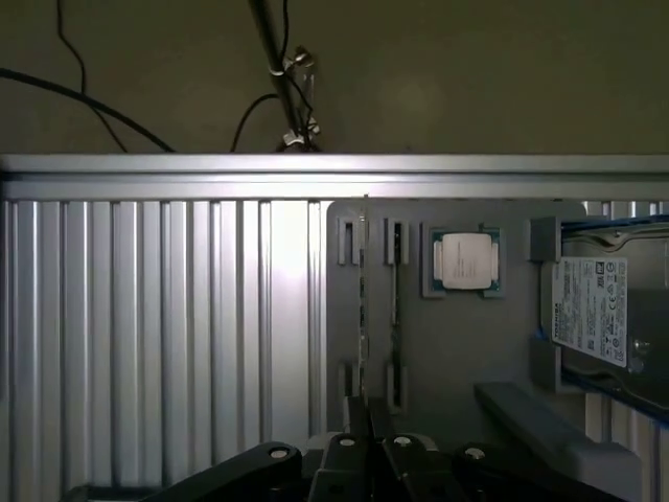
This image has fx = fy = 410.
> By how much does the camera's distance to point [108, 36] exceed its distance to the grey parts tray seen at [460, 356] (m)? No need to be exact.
0.85 m
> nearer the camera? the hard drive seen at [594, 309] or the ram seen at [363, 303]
The hard drive
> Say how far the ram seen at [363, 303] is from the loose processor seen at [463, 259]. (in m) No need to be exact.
0.08 m
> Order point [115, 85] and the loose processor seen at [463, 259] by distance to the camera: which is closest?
The loose processor seen at [463, 259]
